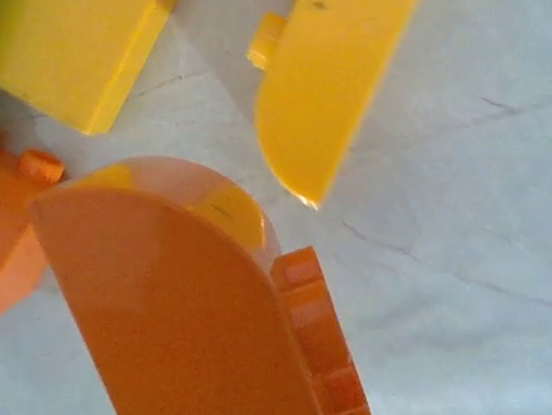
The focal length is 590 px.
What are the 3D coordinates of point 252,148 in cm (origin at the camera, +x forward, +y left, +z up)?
(13.7, 0.5, 1.3)

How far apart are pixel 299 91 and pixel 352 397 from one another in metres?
0.059

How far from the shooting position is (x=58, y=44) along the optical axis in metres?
0.119

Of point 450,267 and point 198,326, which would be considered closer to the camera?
point 198,326

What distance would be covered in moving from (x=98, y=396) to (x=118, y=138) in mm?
65

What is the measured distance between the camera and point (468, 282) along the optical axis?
14.1cm

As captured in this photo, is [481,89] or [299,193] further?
[481,89]

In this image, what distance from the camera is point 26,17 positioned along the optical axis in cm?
11.8

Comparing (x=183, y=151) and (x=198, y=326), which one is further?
(x=183, y=151)

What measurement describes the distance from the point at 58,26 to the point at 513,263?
0.371 ft

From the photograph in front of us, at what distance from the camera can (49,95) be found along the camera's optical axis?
121 millimetres

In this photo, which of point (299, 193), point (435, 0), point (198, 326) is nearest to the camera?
point (198, 326)

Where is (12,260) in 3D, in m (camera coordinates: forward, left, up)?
(0.116, 0.052, -0.010)

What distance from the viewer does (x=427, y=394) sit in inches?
5.72

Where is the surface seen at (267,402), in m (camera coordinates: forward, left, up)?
(0.057, 0.001, -0.019)

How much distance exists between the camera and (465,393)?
0.476 feet

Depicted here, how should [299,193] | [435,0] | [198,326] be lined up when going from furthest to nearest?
[435,0]
[299,193]
[198,326]

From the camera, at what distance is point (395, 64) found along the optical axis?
133mm

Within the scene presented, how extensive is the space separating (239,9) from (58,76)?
4.2 cm

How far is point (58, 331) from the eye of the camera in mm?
146

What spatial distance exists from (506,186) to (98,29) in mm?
95

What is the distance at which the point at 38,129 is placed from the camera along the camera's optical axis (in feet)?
0.452
